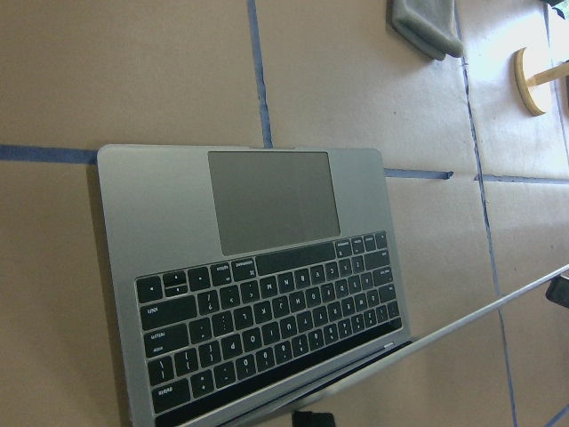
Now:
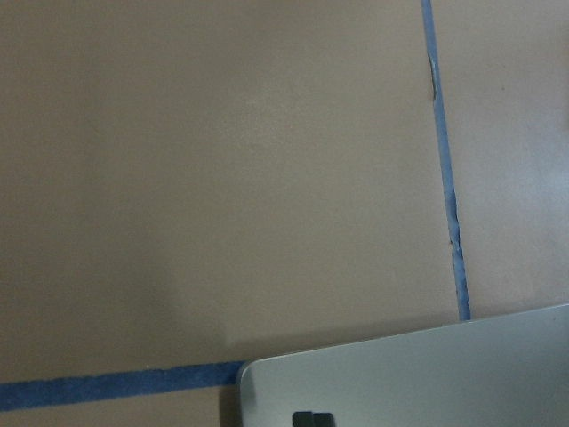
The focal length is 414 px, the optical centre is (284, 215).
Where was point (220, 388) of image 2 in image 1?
[85, 165]
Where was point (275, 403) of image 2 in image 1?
[124, 175]
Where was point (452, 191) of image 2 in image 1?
[260, 64]
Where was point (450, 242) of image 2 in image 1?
[258, 98]
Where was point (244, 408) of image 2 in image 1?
[102, 174]
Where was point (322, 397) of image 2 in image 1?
[158, 176]
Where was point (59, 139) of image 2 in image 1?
out of view
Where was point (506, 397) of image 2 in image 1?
[295, 198]
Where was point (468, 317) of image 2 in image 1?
[271, 148]
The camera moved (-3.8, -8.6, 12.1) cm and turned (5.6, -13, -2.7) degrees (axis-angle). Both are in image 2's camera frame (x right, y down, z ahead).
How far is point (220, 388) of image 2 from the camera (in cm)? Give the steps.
In image 1: (85, 165)
Lens distortion: small
With the camera's turn undone = (85, 165) rotated by (-5.6, 13, 2.7) degrees = (193, 202)
Parallax in y = 202 - 388 = -186 px
Pixels from centre = 202 - 215 = -13 px
Depth = (focal length * move down - pixels from centre * move ahead) / parallax = (414 * (-8.6) - (-13) * 12.1) / (-186) = (-3560.4 - (-157.3)) / (-186) = -3403.1 / (-186) = 18.3 cm
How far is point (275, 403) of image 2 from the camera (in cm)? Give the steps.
In image 1: (124, 175)
Lens distortion: small
With the camera's turn undone = (124, 175) rotated by (-5.6, 13, 2.7) degrees = (226, 212)
Parallax in y = 212 - 403 = -191 px
Pixels from centre = 212 - 215 = -3 px
Depth = (focal length * move down - pixels from centre * move ahead) / parallax = (414 * (-8.6) - (-3) * 12.1) / (-191) = (-3560.4 - (-36.3)) / (-191) = -3524.1 / (-191) = 18.5 cm
